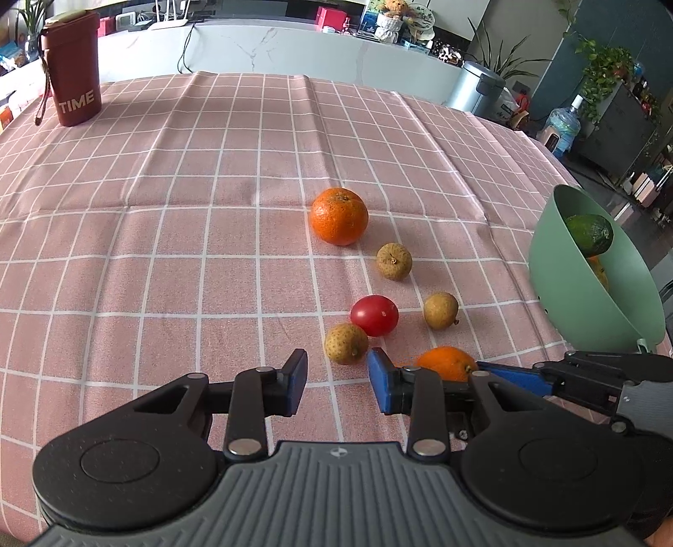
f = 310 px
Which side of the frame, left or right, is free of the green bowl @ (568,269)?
left
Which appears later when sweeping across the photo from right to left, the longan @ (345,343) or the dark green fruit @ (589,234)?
the longan
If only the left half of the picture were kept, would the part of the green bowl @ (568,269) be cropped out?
yes
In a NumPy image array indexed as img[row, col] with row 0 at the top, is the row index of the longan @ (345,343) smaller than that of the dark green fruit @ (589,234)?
no
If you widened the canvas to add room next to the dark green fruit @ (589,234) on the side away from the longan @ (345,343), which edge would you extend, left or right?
right
